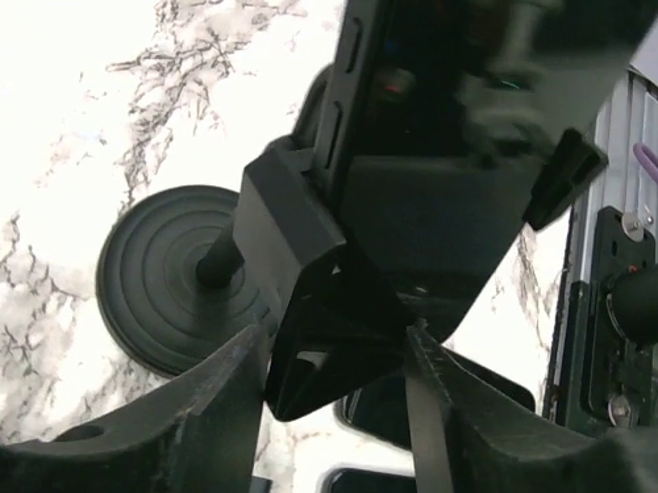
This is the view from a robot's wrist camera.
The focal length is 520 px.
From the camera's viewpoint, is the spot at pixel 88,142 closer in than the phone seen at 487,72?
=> Nope.
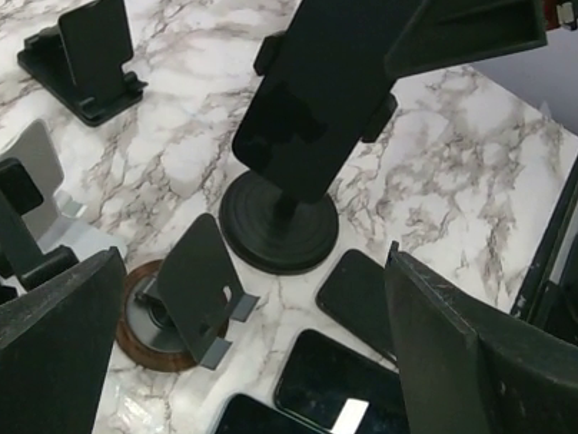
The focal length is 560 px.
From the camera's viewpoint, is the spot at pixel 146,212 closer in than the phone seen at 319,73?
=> Nope.
